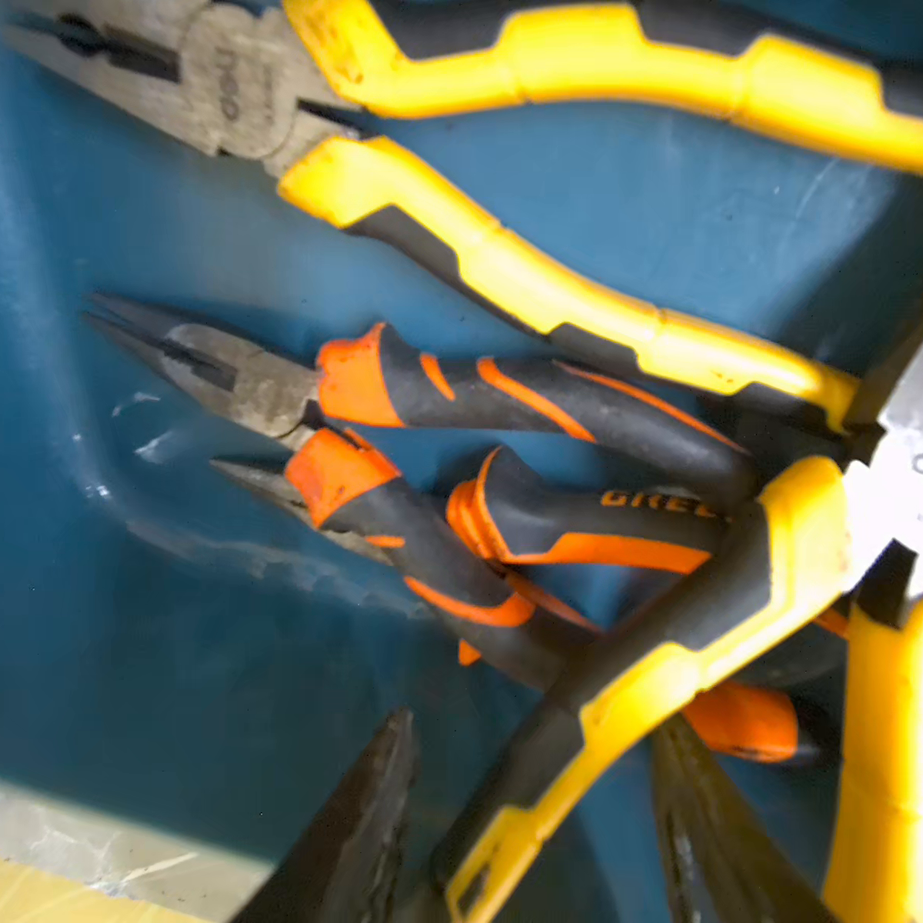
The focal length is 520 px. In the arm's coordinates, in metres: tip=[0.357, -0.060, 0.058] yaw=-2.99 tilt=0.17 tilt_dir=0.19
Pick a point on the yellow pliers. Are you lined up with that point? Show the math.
Yellow pliers: pixel (241, 81)
Spot straight below the gripper: (526, 737)
Offset right in the image ≈ -0.053 m
Offset up in the image ≈ 0.099 m
Image right, in the arm's axes = (cos(yaw), sin(yaw)) = (cos(-2.99), sin(-2.99)) = (-0.989, -0.151)
Image up, in the arm's axes = (-sin(yaw), cos(yaw)) = (0.151, -0.989)
Move = offset right × image right + offset up × image up = -0.053 × (-0.989, -0.151) + 0.099 × (0.151, -0.989) = (0.067, -0.090) m
Goal = tip + move = (0.357, -0.060) + (0.067, -0.090) = (0.424, -0.150) m
Distance to move = √(0.067² + (-0.090)²) = 0.112 m
Lined up (within 0.02 m)? 0.112 ≥ 0.02, so no
